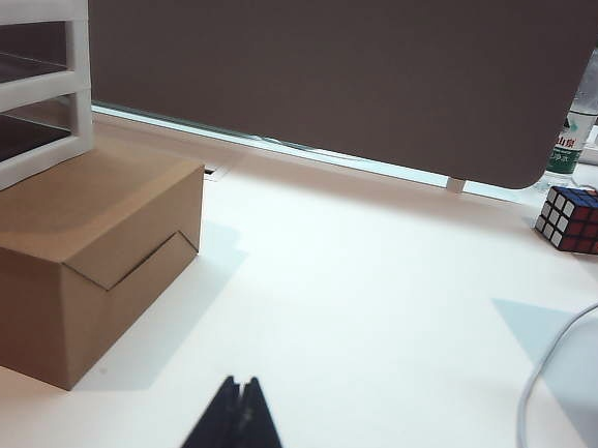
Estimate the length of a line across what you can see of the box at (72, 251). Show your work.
Actual size ~ 12.0 cm
Edge pixels: (7, 189), (139, 314)
Size in pixels = sqrt((139 - 7)**2 + (314 - 189)**2) = 182 px
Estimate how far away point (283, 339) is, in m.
0.35
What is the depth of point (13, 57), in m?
0.30
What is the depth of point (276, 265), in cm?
43.4
